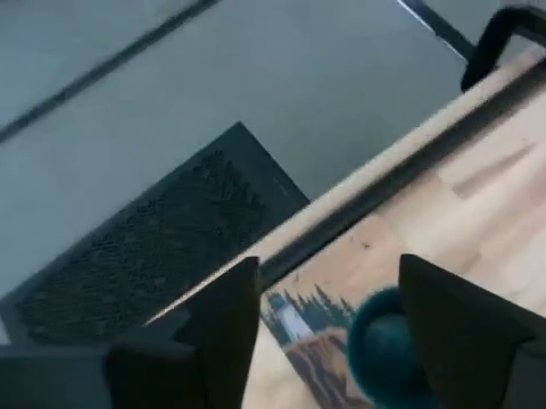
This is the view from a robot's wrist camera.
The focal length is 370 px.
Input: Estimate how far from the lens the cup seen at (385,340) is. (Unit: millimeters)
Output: 235
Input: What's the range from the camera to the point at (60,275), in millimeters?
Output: 1157
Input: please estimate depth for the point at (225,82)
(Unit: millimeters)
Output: 1346
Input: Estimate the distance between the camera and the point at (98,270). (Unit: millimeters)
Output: 1130
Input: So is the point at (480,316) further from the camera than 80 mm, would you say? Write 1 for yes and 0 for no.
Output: 0
